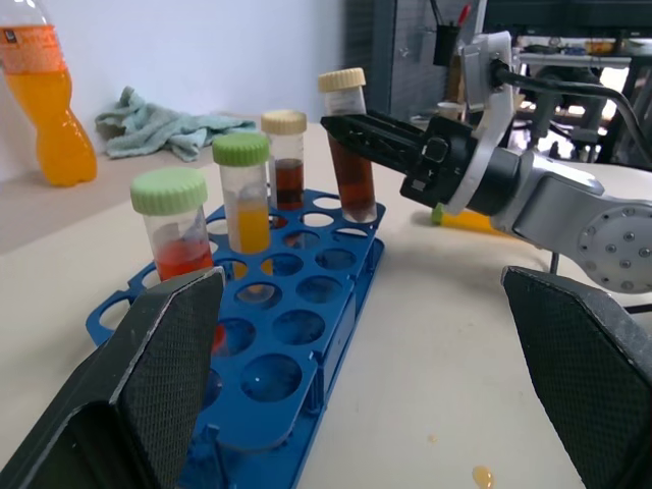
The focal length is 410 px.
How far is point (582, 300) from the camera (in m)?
0.073
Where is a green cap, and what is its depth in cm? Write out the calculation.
Pixel: (173, 191)
Edges: (132, 198), (206, 184)
Span in pixels = sqrt((206 - 132)^2 + (198 - 184)^2) = 75 px
Real span ≈ 3.3 cm
Depth = focal length * real span / span in pixels = 410 * 3.3 / 75 = 18.0 cm
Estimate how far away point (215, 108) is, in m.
0.813
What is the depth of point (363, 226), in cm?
30.6
